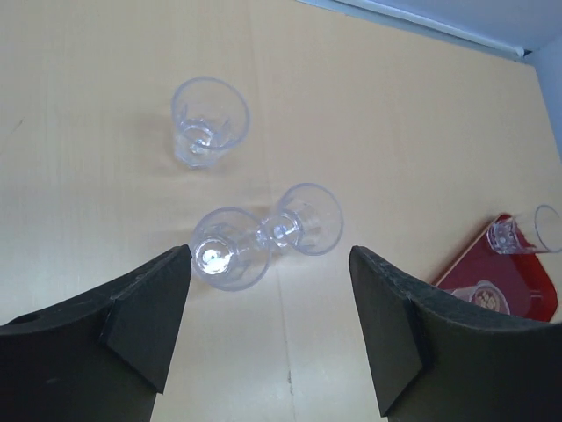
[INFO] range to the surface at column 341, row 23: 46 centimetres
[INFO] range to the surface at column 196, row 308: 31 centimetres
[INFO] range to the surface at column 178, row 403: 28 centimetres
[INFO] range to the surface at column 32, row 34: 30 centimetres
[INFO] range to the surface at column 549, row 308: 50 centimetres
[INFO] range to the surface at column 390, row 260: 41 centimetres
